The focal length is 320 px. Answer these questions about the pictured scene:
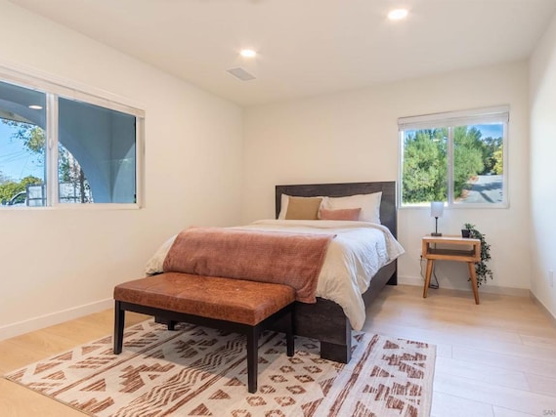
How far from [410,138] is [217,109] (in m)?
2.49

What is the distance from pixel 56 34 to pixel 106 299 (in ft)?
7.39

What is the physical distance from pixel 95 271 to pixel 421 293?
3.21 meters

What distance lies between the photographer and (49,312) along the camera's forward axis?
2.52 metres

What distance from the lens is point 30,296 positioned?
240 centimetres

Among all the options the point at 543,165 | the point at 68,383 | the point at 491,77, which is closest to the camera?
the point at 68,383

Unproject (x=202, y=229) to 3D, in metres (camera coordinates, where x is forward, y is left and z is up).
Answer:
(2.49, 0.58, -0.17)

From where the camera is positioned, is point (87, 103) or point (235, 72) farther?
point (235, 72)

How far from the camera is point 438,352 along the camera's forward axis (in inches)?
78.9

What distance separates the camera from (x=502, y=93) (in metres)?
3.31

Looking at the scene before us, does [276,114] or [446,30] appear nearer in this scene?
[446,30]

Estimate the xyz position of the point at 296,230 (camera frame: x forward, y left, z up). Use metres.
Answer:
(2.88, -0.17, -0.20)

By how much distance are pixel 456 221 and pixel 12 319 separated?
412cm

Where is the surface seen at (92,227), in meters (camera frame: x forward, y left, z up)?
(2.82, 1.63, -0.16)

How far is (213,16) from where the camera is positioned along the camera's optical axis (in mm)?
2461

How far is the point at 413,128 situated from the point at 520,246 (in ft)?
5.48

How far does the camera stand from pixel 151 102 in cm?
336

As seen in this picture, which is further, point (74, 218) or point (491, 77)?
point (491, 77)

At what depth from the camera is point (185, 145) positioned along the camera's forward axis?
3782 mm

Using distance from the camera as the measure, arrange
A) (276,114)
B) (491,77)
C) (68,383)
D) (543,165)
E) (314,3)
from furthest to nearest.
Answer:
(276,114), (491,77), (543,165), (314,3), (68,383)

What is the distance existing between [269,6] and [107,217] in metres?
2.24

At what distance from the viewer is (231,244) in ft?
7.23

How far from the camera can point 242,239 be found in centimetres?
221
